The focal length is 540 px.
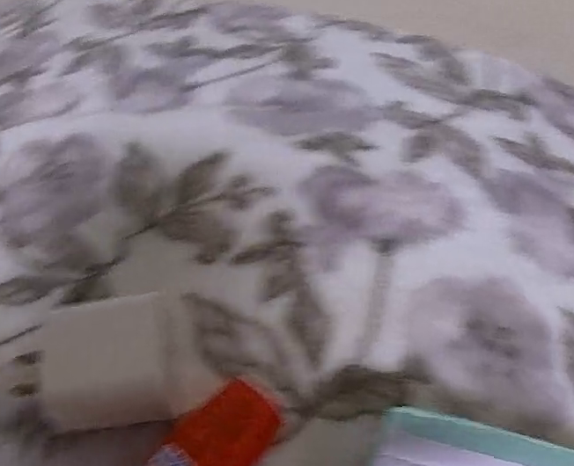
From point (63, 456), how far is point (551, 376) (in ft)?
0.600

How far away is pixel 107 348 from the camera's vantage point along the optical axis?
163mm

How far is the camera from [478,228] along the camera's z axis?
230mm

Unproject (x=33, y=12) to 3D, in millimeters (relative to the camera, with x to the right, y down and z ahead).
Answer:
(-192, -188, 378)

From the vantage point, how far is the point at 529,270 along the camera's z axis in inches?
8.53

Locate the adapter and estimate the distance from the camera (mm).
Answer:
(111, 372), 158 mm

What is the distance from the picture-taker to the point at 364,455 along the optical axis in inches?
6.57

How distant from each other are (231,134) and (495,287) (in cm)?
14.2

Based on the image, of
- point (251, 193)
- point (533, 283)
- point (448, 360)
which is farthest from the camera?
point (251, 193)

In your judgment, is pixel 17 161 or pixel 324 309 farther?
pixel 17 161

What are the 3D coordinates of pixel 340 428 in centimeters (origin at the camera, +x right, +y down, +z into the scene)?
(1.9, 6.5, 17.3)

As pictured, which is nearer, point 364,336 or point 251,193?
point 364,336

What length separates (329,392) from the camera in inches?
7.13

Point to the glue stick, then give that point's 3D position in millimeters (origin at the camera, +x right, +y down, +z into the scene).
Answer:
(212, 455), at (-21, 65, 148)

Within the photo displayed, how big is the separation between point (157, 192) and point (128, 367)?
10.2 cm

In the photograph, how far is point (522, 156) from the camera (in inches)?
10.37

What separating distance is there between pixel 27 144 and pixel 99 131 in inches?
1.61

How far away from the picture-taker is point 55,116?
283 millimetres

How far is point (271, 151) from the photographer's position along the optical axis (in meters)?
0.257
